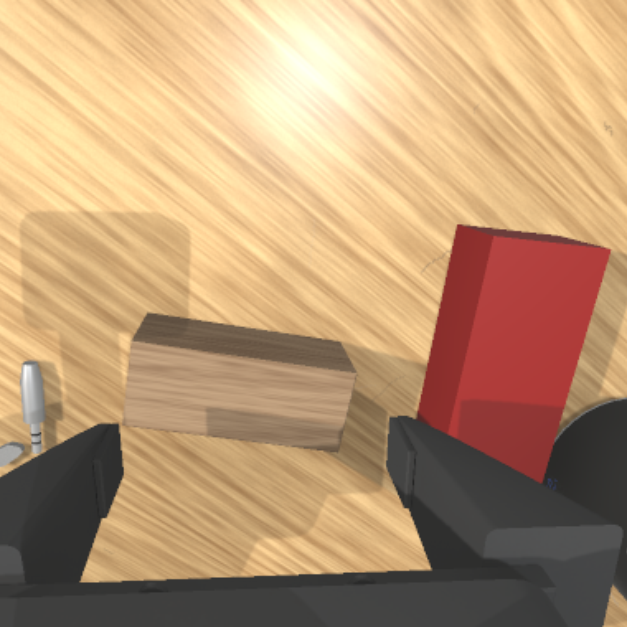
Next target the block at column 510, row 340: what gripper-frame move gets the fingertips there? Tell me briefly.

Looks like 0.085 metres right, 0.019 metres up and 0.030 metres forward.

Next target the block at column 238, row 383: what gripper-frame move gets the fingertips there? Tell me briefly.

Looks like 0.005 metres left, 0.008 metres up and 0.025 metres forward.

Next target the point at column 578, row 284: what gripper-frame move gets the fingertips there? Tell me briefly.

Looks like 0.105 metres right, 0.038 metres up and 0.031 metres forward.

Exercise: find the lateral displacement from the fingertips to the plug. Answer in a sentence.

That's 0.082 metres left.

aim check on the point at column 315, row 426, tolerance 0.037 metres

Yes

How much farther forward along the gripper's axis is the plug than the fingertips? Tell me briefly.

Still 0.048 metres.

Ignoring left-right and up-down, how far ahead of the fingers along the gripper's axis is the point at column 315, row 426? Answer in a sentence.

The point at column 315, row 426 is 0.026 metres ahead.

